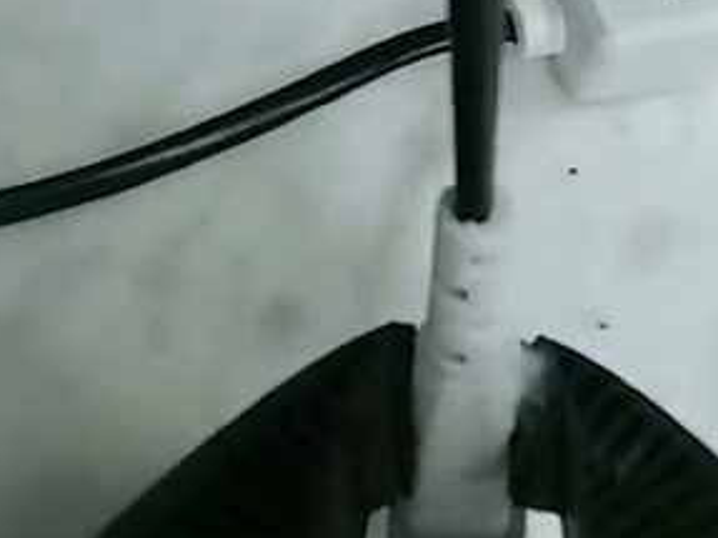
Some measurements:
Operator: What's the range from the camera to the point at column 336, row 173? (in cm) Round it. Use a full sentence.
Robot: The point at column 336, row 173 has a depth from the camera of 18 centimetres.
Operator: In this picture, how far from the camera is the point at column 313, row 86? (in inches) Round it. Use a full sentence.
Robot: The range from the camera to the point at column 313, row 86 is 7 inches.
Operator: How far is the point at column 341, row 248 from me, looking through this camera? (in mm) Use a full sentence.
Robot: The range from the camera to the point at column 341, row 248 is 174 millimetres.
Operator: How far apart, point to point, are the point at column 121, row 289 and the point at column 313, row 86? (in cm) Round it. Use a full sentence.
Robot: Measured in 3D, the distance from the point at column 121, row 289 to the point at column 313, row 86 is 4 centimetres.
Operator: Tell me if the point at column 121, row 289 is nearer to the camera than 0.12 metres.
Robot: no
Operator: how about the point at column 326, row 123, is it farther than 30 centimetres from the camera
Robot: no
